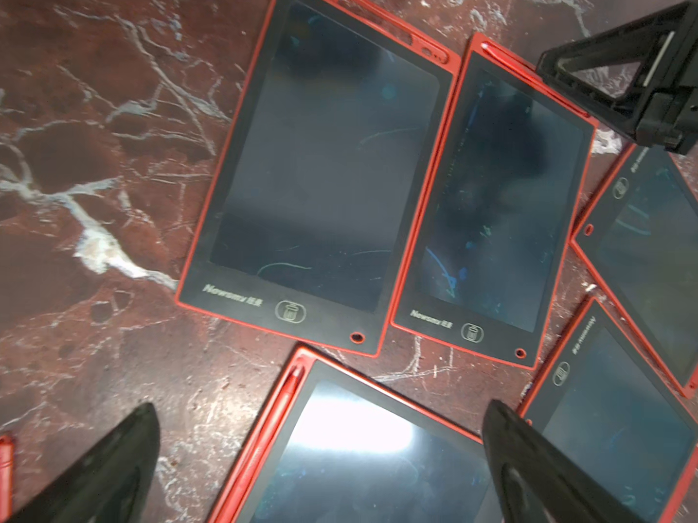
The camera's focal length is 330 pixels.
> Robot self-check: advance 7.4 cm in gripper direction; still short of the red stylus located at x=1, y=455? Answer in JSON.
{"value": false}
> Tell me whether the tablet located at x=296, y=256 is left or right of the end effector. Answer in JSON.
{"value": "left"}
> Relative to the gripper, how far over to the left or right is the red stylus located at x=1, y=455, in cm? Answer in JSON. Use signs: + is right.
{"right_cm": -17.3}
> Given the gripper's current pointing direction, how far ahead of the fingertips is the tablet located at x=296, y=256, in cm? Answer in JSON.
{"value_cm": 12.5}
